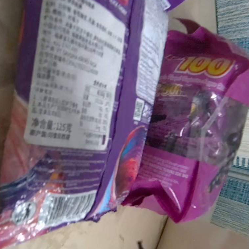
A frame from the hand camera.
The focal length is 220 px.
From this vantage point, how far off is the surface at (0, 99)? Answer in a sentence.
Answer:
Its depth is about 8.8cm.
Which is the more distant of the magenta packet seen at (200, 120) and the surface at (238, 1)? Answer in a sentence.
Answer:
The more distant is the surface at (238, 1).
Judging from the image, how far is the purple packet seen at (79, 86) from the magenta packet seen at (200, 120)? Tell me briefly.
Answer:
Somewhere around 12.8cm.
Estimate the camera's range to the purple packet seen at (79, 86). Answer in a sentence.
Answer:
It's about 9.2cm away.
If you stretched a string from the surface at (107, 75) straight to the surface at (0, 99), how long would it be? Answer in a sentence.
Answer:
The distance is about 5.0cm.
distance camera the surface at (92, 89)
Tell me briefly.
Answer:
About 9.8cm.
Range to the surface at (112, 1)? Answer in a sentence.
Answer:
The surface at (112, 1) sits about 10.3cm away.
